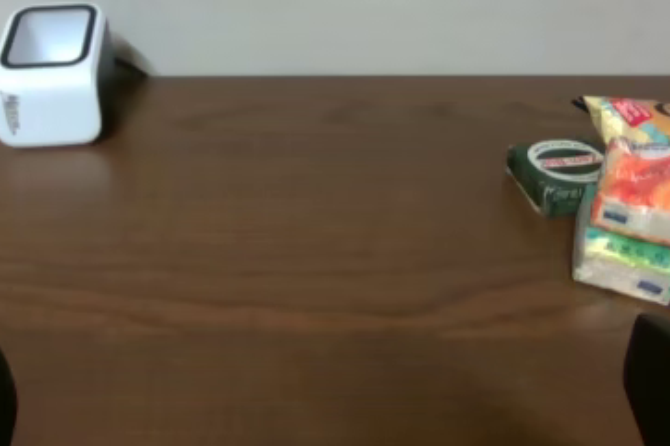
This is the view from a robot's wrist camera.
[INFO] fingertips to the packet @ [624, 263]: 29.7cm
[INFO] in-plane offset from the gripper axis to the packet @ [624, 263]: right by 17.7cm, down by 11.6cm
